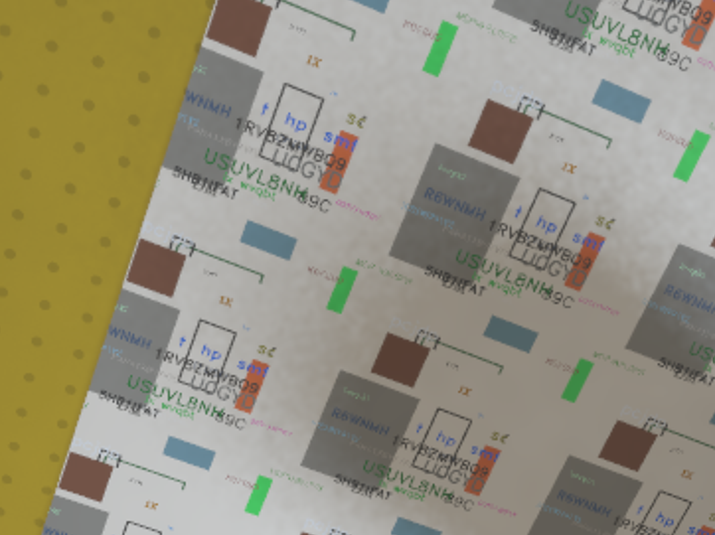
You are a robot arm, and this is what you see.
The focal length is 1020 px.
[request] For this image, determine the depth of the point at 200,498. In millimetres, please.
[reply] That's 261 millimetres.
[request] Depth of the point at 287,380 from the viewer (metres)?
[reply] Looks like 0.247 metres.
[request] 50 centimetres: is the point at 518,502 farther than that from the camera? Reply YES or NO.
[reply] NO
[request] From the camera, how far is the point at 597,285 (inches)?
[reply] Approximately 9.0 inches.
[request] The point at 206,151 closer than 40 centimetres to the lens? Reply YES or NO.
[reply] YES
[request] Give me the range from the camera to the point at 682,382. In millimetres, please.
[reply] Looks like 236 millimetres.
